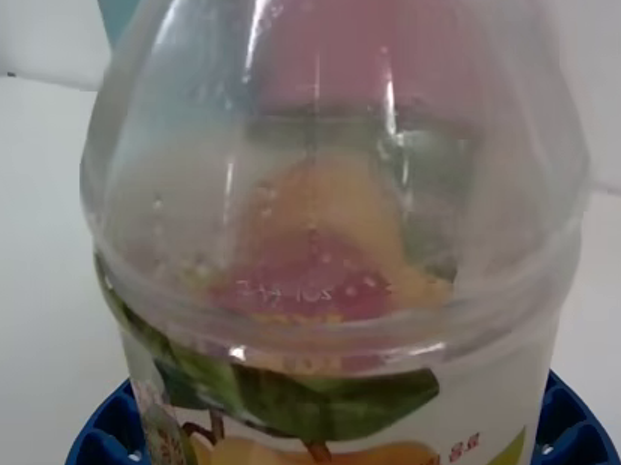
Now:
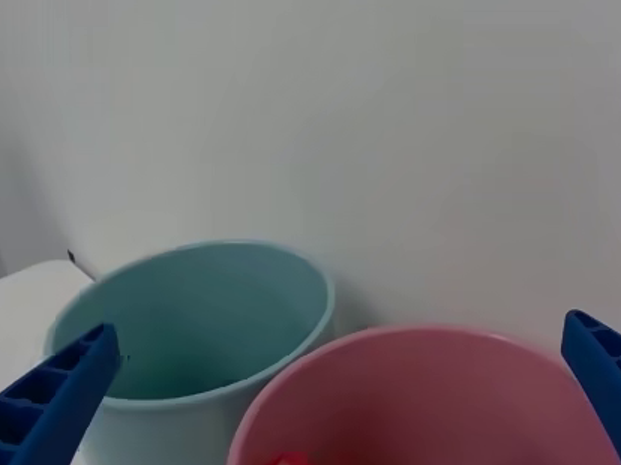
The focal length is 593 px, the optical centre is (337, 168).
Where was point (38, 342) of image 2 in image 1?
[4, 118]
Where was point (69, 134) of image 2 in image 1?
out of view
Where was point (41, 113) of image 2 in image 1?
out of view
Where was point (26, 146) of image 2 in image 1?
out of view
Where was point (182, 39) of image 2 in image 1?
out of view
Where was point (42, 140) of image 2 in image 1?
out of view
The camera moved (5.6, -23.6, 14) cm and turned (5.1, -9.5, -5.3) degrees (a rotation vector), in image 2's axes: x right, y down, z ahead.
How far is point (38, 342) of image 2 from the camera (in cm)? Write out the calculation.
In image 1: (4, 118)
Lens distortion: small
Without the rotation = (4, 118) rotated by (-5.1, 9.5, 5.3) degrees = (128, 149)
Parallax in y = 149 - 342 = -193 px
Pixels from centre = 149 - 168 = -19 px
Depth = (focal length * move down - pixels from centre * move ahead) / parallax = (593 * (-23.6) - (-19) * 14) / (-193) = (-13994.8 - (-266)) / (-193) = -13728.8 / (-193) = 71.1 cm
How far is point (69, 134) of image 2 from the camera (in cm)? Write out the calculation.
In image 1: out of view, so can't triangulate
Estimated depth: about 71.7 cm
